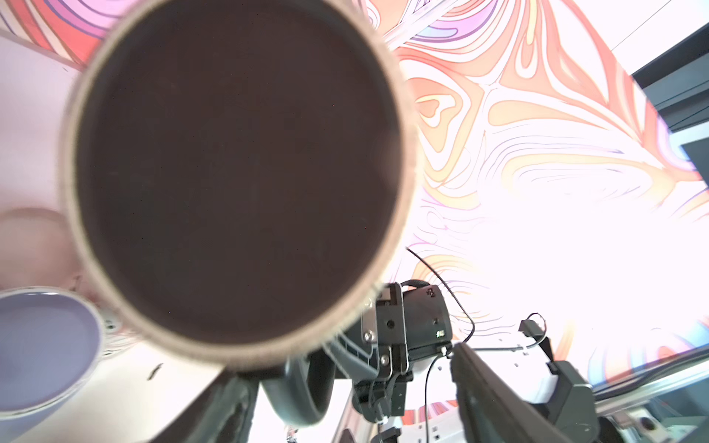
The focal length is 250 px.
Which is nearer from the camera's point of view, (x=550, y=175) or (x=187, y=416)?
(x=187, y=416)

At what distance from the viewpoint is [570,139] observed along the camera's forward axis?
24.20 inches

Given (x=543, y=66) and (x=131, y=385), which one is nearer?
(x=131, y=385)

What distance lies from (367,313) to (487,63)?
73.7 centimetres

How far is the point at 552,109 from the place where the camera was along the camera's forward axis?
24.56 inches

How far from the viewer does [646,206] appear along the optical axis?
0.582 metres

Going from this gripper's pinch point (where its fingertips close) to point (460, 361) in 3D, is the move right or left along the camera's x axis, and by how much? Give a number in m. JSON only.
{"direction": "right", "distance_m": 0.037}

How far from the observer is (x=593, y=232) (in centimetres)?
60.5

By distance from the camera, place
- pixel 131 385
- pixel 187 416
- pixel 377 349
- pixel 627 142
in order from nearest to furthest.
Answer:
pixel 187 416, pixel 377 349, pixel 131 385, pixel 627 142

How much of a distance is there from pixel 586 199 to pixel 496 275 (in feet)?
0.892

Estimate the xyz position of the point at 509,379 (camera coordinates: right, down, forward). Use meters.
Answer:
(0.181, 0.180, 0.294)

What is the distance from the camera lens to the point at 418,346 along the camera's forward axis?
257 mm

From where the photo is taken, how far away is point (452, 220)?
0.678 meters

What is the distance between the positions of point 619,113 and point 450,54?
425mm

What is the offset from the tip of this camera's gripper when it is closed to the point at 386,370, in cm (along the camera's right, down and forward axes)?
(2.3, 5.3, 8.6)

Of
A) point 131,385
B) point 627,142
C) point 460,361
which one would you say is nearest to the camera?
point 460,361

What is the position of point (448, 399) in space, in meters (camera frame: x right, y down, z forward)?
(0.109, 0.201, 0.294)

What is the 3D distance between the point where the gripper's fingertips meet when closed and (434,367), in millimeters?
246

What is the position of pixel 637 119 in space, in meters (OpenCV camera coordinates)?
(0.663, -0.217, 0.585)

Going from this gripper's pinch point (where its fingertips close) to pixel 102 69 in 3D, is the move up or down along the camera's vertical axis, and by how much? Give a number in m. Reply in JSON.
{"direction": "up", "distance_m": 0.082}

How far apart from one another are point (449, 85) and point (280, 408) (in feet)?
2.527

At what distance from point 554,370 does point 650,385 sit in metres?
0.553

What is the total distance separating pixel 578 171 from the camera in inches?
24.07

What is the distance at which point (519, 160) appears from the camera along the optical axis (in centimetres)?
64.0

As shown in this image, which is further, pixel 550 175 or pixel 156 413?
pixel 550 175

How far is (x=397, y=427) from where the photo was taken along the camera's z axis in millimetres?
395

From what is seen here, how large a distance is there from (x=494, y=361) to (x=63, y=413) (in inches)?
16.94
